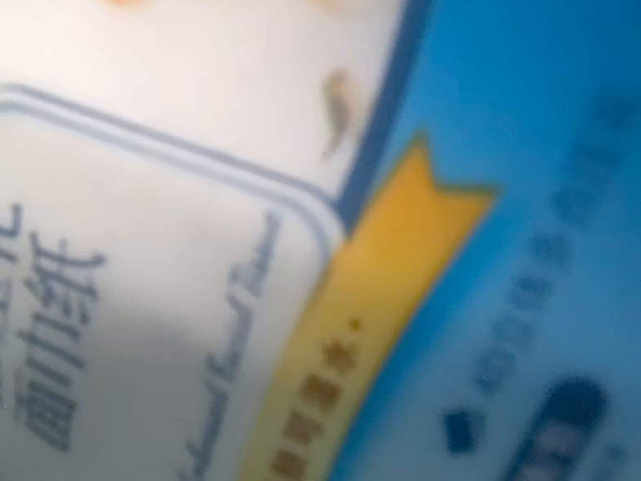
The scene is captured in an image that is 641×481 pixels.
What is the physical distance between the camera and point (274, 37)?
53 millimetres

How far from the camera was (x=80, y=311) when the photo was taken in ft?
0.19

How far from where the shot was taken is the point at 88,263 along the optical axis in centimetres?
5.6

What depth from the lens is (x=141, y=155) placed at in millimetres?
53

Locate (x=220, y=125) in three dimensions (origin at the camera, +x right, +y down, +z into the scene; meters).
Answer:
(-0.010, -0.011, 0.053)

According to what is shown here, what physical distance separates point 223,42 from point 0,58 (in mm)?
24

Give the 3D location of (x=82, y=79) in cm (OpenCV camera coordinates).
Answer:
(-2.4, -1.6, 5.2)

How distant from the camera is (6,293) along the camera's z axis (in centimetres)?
5.8

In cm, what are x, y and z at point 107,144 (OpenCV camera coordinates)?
(-2.2, -0.9, 5.3)

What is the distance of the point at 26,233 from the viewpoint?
2.21 inches

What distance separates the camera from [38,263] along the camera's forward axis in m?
0.06

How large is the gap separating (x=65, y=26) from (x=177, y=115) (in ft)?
0.05

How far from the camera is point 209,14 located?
5.2 centimetres

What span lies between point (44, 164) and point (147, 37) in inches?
0.66

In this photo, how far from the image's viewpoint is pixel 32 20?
0.05m
